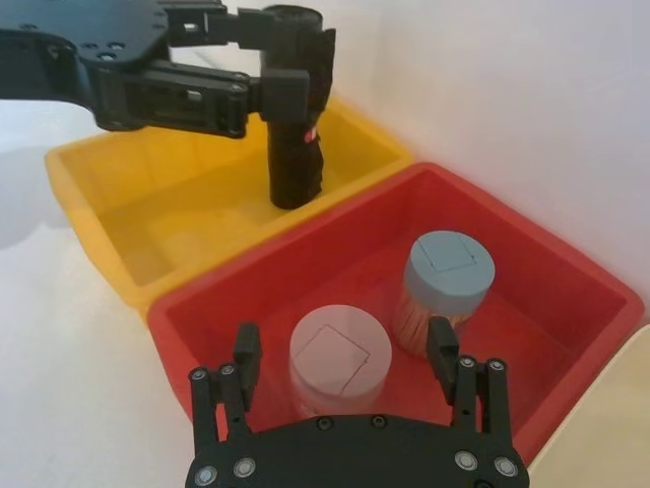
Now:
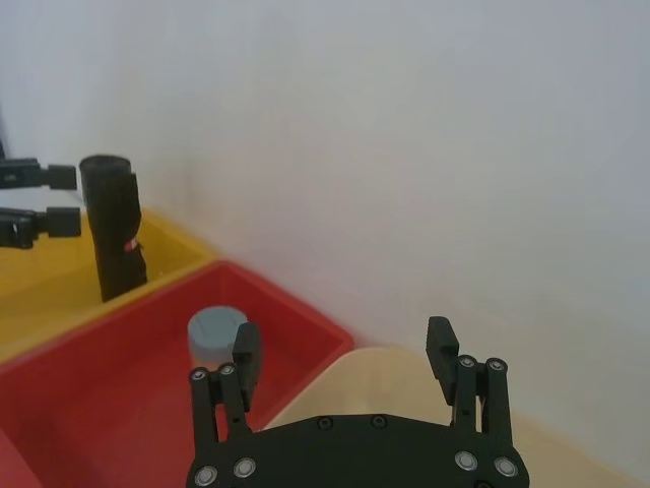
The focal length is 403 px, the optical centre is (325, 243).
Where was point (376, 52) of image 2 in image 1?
out of view
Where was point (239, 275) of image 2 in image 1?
[452, 184]
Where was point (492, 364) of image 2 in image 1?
on the gripper
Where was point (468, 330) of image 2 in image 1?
out of view
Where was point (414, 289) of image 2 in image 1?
out of view
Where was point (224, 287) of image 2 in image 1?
[424, 197]
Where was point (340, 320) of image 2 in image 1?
[605, 264]
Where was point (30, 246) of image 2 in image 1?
[242, 132]
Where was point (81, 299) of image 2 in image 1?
[249, 196]
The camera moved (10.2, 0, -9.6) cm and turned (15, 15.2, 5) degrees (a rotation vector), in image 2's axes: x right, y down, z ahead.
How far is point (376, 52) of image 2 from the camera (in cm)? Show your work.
Match in image 1: out of view, so can't triangulate
Depth by eye ≈ 28.6 cm
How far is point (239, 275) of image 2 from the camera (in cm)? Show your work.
Match in image 1: (452, 184)
Lens distortion: small
Corrected for the turn = (452, 184) rotated by (-15, -15.2, -5) degrees = (340, 285)
Shift in x = 340 - 239 = 101 px
Pixels from centre = 340 - 325 = 15 px
Depth = (focal length × move right - pixels from centre × move ahead) / shift = (403 × 10.2 - 15 × (-9.6)) / 101 = (4110.6 - (-144)) / 101 = 4254.6 / 101 = 42.1 cm
